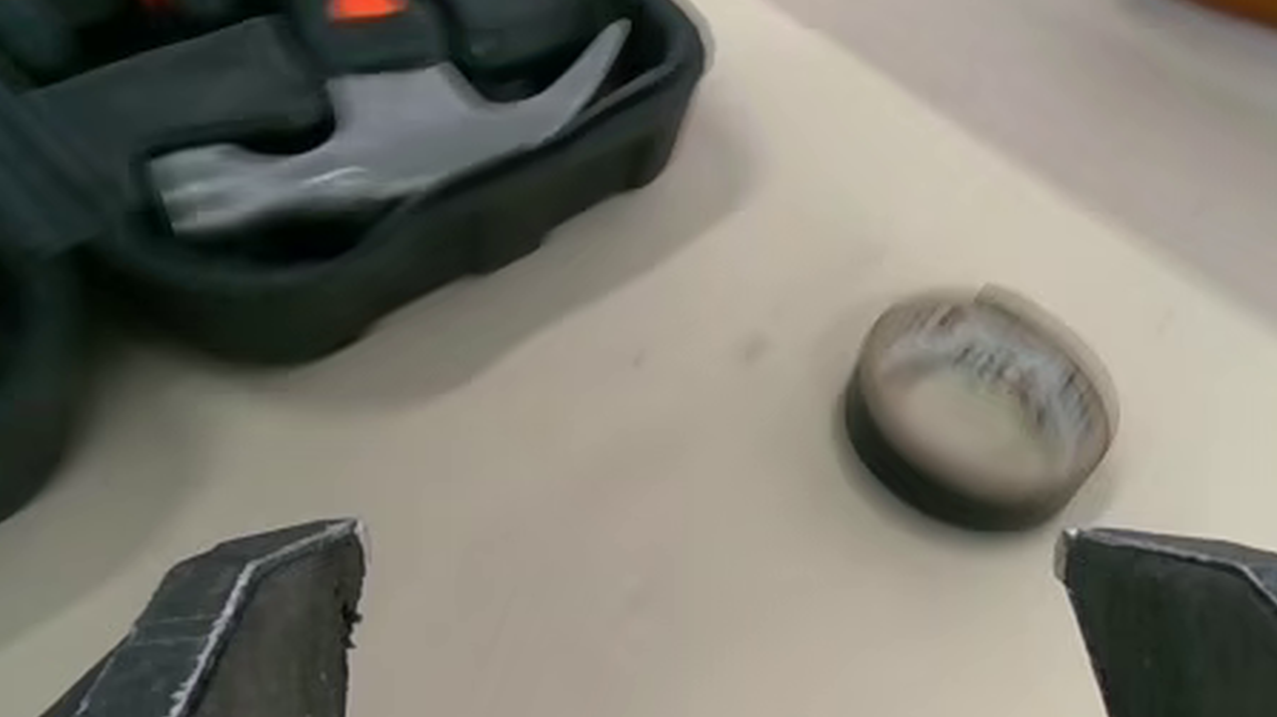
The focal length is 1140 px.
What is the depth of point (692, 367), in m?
0.23
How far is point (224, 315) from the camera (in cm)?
19.2
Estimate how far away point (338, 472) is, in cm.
19.7
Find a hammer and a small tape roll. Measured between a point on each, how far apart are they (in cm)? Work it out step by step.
Hammer: at (415, 124), depth ≈ 22.3 cm
Small tape roll: at (981, 409), depth ≈ 22.2 cm
Difference across the image ≈ 12.4 cm
Depth difference = 22.3 - 22.2 = 0.1 cm
Distance = √(difference across the image² + depth difference²) = √(12.4² + 0.1²) = 12.4 cm
